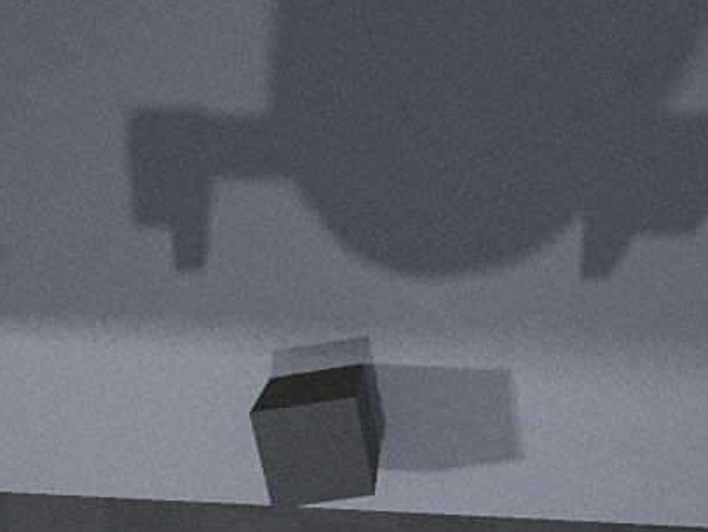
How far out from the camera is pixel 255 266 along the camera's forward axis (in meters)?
0.190

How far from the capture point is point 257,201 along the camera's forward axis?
18.7 centimetres

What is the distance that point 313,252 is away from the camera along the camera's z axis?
7.42 inches

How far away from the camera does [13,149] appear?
190mm

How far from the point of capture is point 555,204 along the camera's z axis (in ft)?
0.594

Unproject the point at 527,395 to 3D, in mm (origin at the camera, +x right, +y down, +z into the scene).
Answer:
(45, 33, 190)

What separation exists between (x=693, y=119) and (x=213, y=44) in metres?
0.113

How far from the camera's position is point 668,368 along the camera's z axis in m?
0.186

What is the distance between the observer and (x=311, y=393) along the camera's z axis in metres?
0.177

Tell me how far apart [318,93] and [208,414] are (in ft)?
0.285

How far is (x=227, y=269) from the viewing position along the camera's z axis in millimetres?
191

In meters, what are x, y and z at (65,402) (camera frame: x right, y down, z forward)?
(-0.076, 0.036, 0.202)
